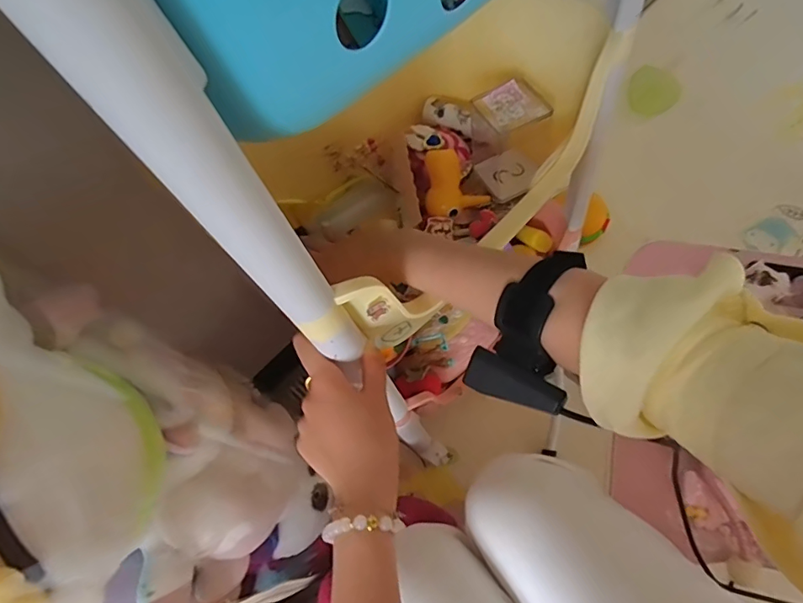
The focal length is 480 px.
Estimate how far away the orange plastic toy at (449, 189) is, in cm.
54.1
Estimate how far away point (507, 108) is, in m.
0.482
